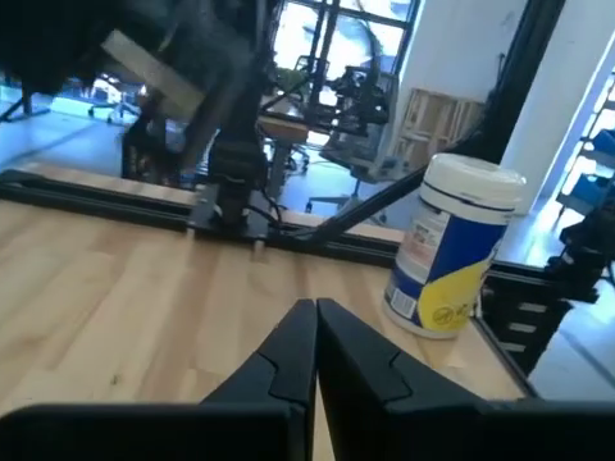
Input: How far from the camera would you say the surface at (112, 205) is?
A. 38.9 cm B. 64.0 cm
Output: B. 64.0 cm
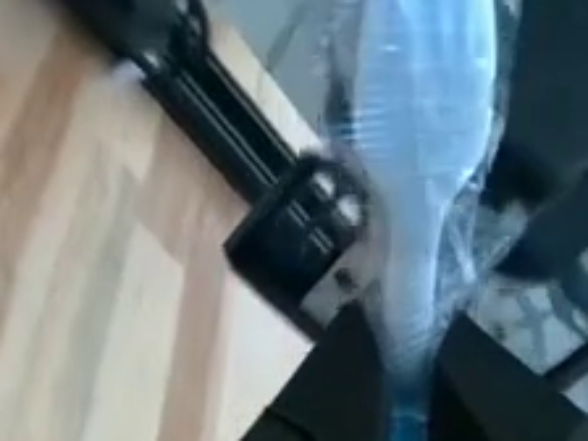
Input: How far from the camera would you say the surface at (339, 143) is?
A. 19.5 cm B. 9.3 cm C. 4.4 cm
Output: B. 9.3 cm
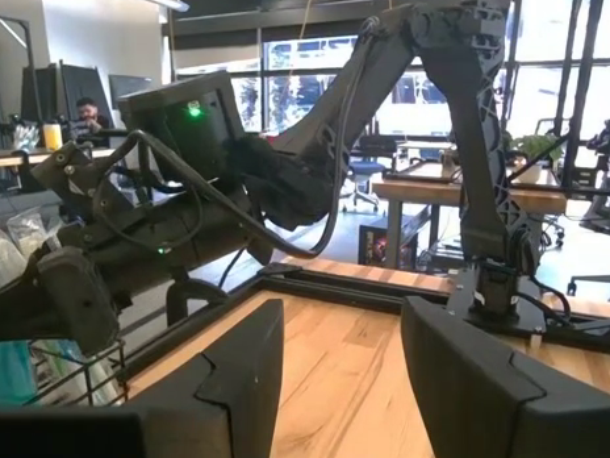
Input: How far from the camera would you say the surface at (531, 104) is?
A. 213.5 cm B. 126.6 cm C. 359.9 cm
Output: C. 359.9 cm
